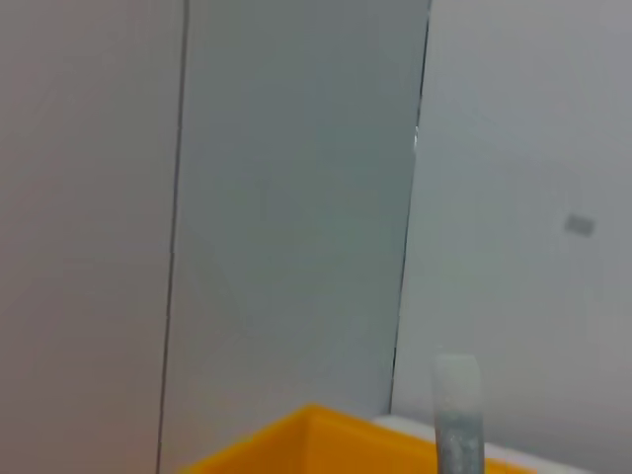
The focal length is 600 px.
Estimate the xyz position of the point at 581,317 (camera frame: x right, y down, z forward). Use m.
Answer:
(0.316, 0.091, 0.707)

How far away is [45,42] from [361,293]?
1.432 feet

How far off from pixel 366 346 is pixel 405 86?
31.0cm

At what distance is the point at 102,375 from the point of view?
0.381 meters

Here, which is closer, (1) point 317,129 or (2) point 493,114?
(1) point 317,129

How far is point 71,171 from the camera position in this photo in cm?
34.7

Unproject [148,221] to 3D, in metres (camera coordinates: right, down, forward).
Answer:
(-0.106, -0.012, 0.398)

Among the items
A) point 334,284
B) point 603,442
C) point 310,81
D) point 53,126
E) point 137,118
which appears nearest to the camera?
point 53,126

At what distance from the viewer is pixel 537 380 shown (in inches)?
28.61

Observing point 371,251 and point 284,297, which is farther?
point 371,251

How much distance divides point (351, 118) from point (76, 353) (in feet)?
1.185

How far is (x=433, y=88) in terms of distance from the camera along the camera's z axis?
75.0 centimetres

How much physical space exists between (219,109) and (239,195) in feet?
0.224

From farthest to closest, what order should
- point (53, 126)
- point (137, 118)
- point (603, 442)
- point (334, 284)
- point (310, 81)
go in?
point (603, 442) > point (334, 284) > point (310, 81) > point (137, 118) > point (53, 126)

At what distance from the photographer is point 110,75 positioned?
36.1 cm

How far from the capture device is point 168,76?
398mm

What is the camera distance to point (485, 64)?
0.728 meters

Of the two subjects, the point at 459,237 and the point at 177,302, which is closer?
the point at 177,302

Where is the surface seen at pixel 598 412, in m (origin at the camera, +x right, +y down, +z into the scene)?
(0.336, 0.201, 0.706)

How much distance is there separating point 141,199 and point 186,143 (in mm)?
55

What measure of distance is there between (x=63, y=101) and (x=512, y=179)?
541 mm

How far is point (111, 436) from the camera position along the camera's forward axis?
39.2cm

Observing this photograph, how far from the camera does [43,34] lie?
0.325m
